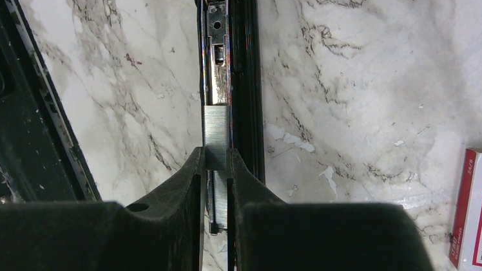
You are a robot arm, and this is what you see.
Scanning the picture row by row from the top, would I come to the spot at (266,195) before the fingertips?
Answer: No.
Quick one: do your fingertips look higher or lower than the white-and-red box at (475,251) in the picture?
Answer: Higher.
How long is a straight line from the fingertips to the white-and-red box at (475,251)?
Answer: Approximately 14.9 cm.
